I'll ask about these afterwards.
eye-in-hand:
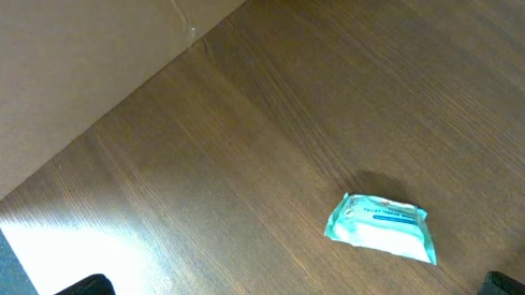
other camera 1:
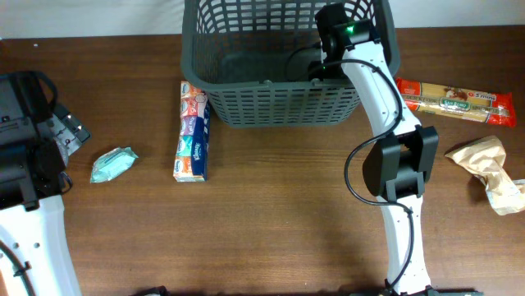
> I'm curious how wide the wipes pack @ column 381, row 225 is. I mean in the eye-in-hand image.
6.0 centimeters
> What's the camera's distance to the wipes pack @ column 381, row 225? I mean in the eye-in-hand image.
38.8 centimeters
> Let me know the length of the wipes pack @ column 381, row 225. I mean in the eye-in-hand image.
11.5 centimeters
